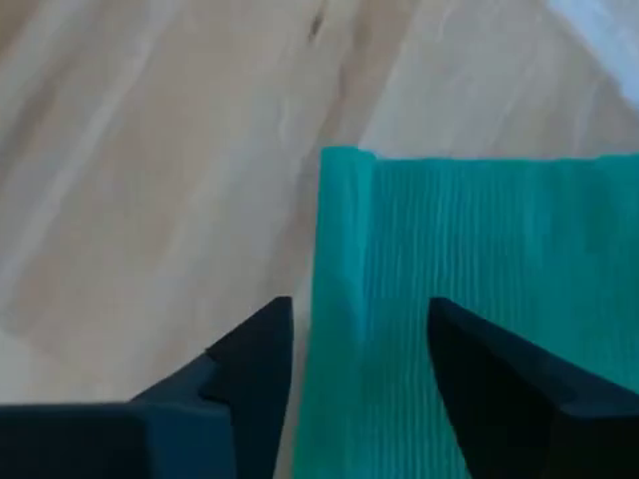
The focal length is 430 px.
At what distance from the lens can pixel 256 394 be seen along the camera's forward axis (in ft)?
0.227

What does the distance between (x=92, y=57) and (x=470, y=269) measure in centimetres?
15.0

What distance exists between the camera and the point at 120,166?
14.0cm

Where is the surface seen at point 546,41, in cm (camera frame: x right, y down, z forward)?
(7.0, -6.1, 13.1)

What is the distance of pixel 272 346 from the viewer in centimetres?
7.9

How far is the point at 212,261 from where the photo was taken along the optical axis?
0.125 meters

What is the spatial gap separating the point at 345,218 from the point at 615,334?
72 mm

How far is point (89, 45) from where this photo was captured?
159 mm

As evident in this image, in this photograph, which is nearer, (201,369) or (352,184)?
(201,369)

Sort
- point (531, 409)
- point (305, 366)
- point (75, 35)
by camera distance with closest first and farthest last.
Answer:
1. point (531, 409)
2. point (305, 366)
3. point (75, 35)

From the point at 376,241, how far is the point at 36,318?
0.103 metres

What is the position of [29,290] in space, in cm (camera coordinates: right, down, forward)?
(-8.8, 1.6, 13.1)

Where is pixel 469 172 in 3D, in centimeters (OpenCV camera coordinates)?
(4.2, -1.9, 12.0)

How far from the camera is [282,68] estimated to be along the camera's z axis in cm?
14.2

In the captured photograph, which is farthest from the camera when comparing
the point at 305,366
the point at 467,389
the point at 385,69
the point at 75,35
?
the point at 75,35

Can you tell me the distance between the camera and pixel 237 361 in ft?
0.232

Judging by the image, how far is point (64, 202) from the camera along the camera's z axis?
139mm

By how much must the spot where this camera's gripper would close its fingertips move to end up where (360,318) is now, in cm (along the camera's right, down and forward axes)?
(-0.1, 0.2, 0.3)

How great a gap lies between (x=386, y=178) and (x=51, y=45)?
0.138 m

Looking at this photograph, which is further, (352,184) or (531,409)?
(352,184)

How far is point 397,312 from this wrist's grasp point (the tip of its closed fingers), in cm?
0.9

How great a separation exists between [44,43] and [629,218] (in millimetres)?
203

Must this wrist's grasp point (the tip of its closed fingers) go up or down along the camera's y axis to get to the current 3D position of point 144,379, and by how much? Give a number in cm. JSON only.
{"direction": "down", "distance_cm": 1.9}

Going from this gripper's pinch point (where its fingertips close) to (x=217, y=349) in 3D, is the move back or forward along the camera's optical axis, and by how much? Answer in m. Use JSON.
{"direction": "back", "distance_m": 0.033}

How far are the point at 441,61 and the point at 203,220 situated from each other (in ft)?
0.291

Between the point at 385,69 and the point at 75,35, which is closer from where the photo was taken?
the point at 385,69

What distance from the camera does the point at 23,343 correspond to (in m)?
0.126
